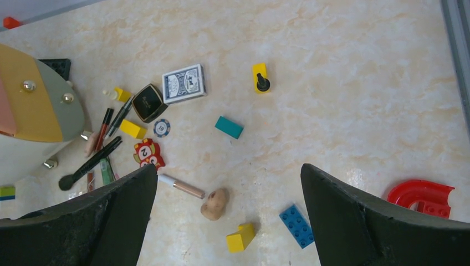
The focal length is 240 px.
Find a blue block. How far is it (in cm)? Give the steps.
Pixel: (292, 219)
Edges: (290, 232), (305, 221)
Apparent size = sqrt((305 - 290)^2 + (232 - 221)^2) = 19 px
Physical size: about 3.1 cm
Depth = focal length * physical size / apparent size = 240 * 3.1 / 19 = 39.2 cm
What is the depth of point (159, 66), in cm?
53.6
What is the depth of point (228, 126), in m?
0.458
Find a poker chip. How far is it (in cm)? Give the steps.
Pixel: (162, 124)
Edges: (162, 119), (162, 137)
Apparent size = 137 - 119 = 18 px
Physical size: about 3.8 cm
Depth = focal length * physical size / apparent size = 240 * 3.8 / 18 = 50.7 cm
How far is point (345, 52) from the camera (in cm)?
42.7
